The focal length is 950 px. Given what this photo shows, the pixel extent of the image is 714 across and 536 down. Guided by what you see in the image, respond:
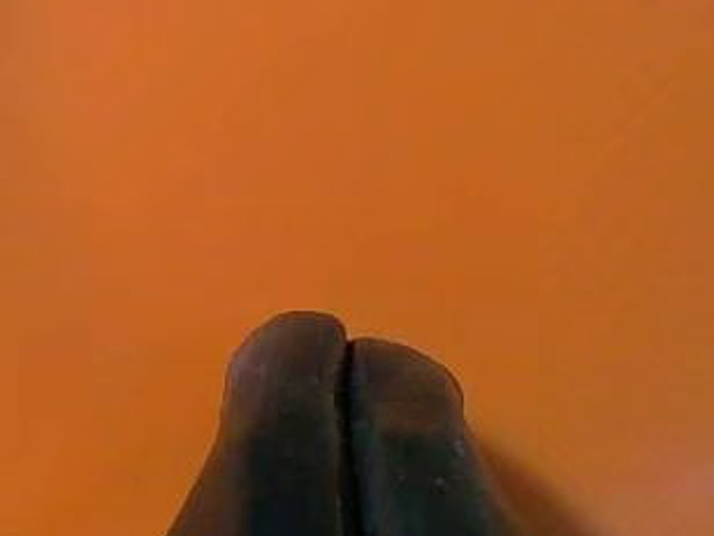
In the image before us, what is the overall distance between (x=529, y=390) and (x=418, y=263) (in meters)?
0.020

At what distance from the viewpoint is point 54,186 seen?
0.380 ft

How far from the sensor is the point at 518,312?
0.364 ft

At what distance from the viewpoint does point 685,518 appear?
10.2 cm

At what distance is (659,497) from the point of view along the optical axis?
103 mm

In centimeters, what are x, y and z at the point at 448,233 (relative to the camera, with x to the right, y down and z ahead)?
(1.1, -0.4, 11.6)

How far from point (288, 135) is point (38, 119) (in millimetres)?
33

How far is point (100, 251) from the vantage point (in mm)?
112

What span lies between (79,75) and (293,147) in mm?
31

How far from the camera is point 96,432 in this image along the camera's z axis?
9.9cm

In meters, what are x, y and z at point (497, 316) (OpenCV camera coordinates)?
(0.016, 0.006, 0.110)

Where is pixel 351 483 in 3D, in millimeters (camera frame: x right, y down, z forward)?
(-1, 16, 70)

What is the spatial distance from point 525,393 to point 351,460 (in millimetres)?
39

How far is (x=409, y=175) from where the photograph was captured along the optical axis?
0.392 feet

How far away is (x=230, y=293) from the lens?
0.110m

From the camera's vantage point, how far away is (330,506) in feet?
0.216
